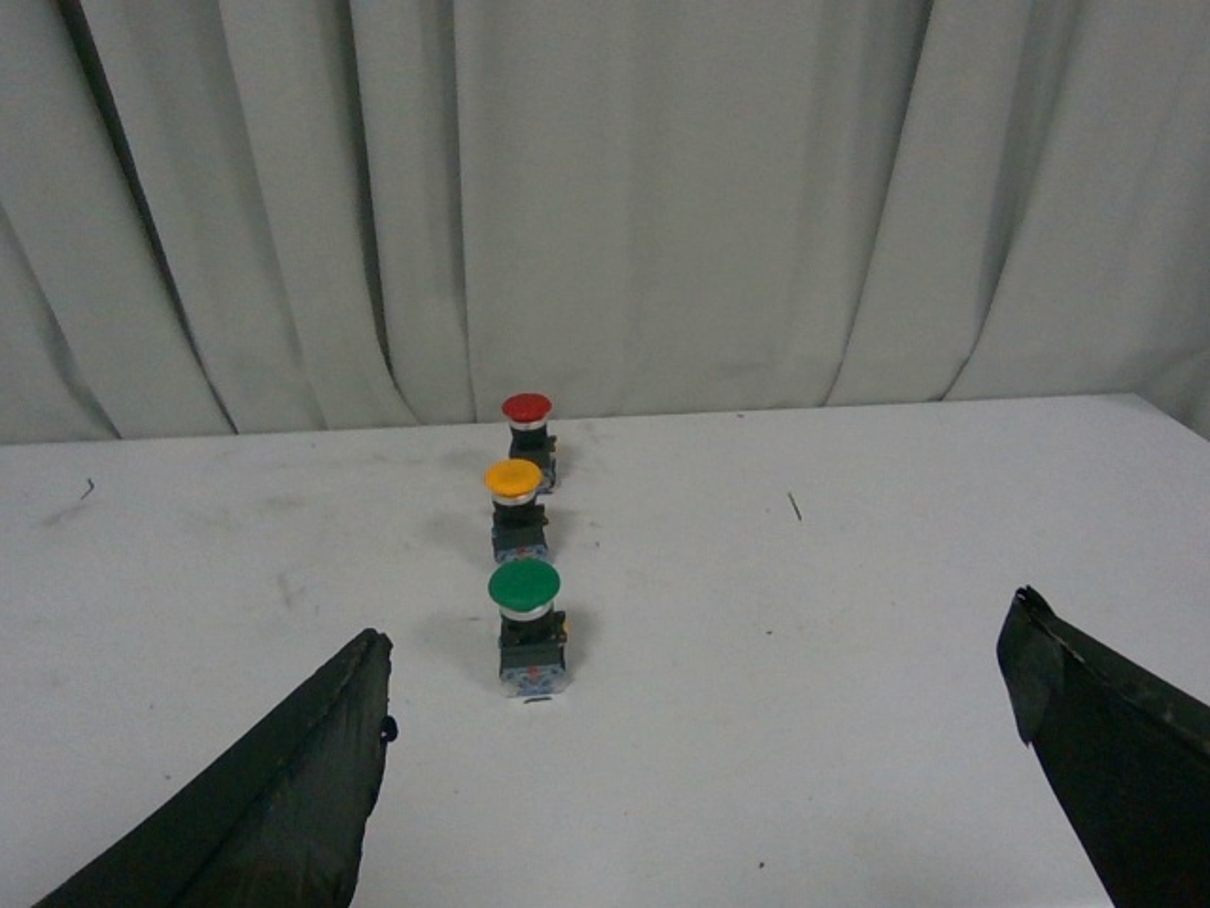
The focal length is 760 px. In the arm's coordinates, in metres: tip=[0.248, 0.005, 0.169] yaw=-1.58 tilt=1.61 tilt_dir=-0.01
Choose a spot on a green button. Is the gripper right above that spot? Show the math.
Green button: pixel (522, 585)
Spot straight below the gripper: below the image
Gap right in the image: about -0.058 m
Gap up in the image: about 0.246 m
Image right, in the arm's axes = (cos(yaw), sin(yaw)) = (cos(-1.58), sin(-1.58)) = (-0.009, -1.000)
Image up, in the arm's axes = (-sin(yaw), cos(yaw)) = (1.000, -0.009)
Move = gap right * image right + gap up * image up = -0.058 * (-0.009, -1.000) + 0.246 * (1.000, -0.009) = (0.247, 0.056) m
New position = tip + move = (0.248, 0.005) + (0.247, 0.056) = (0.495, 0.061) m
Length of the move = sqrt(0.247^2 + 0.056^2) = 0.253 m
Lined up (within 0.02 m)? 0.253 >= 0.02, so no
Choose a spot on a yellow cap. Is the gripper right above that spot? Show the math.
Yellow cap: pixel (515, 477)
Spot straight below the gripper: below the image
Gap right in the image: about -0.073 m
Gap up in the image: about 0.350 m
Image right, in the arm's axes = (cos(yaw), sin(yaw)) = (cos(-1.58), sin(-1.58)) = (-0.009, -1.000)
Image up, in the arm's axes = (-sin(yaw), cos(yaw)) = (1.000, -0.009)
Move = gap right * image right + gap up * image up = -0.073 * (-0.009, -1.000) + 0.350 * (1.000, -0.009) = (0.351, 0.070) m
New position = tip + move = (0.248, 0.005) + (0.351, 0.070) = (0.599, 0.075) m
Length of the move = sqrt(0.351^2 + 0.070^2) = 0.358 m
Lined up (within 0.02 m)? 0.358 >= 0.02, so no
